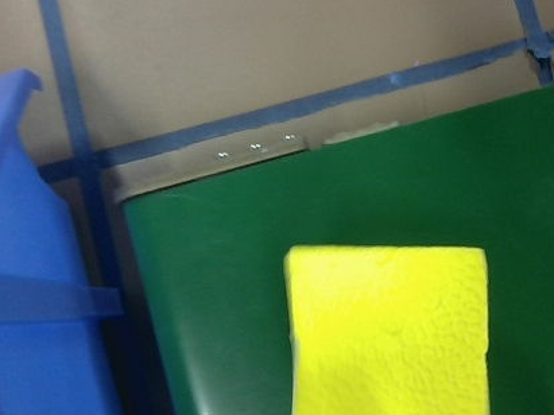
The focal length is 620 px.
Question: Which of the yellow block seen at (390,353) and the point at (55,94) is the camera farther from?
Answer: point at (55,94)

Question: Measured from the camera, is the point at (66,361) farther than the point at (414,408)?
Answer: yes

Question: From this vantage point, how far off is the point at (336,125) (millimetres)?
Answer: 321

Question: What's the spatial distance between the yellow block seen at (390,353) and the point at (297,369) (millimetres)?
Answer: 35

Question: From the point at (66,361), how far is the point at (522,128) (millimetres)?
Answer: 201

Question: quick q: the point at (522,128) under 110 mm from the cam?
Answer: no

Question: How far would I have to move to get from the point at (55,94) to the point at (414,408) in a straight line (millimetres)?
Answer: 242

